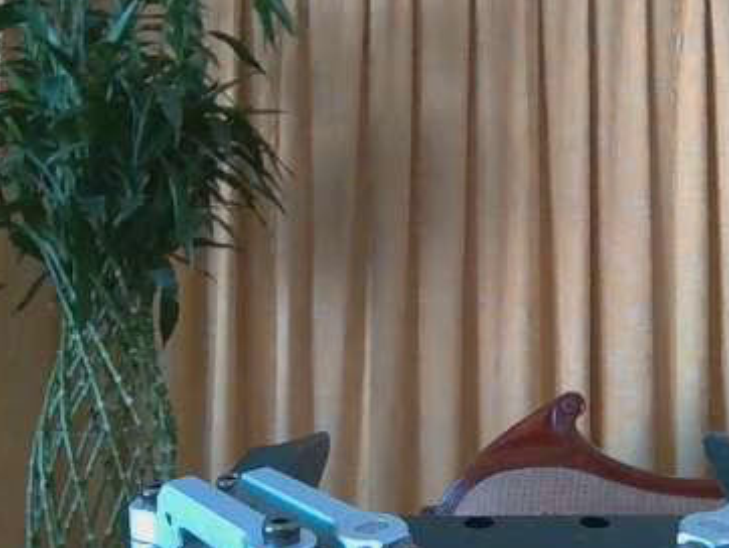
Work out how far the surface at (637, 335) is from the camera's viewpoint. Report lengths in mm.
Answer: 2195 mm.
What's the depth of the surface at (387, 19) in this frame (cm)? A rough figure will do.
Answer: 244 cm, roughly.
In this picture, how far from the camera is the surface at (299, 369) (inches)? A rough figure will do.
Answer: About 96 in.
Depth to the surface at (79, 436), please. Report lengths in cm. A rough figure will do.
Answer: Depth: 181 cm.
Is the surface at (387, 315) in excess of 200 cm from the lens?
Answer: yes
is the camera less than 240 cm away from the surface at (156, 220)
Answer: yes
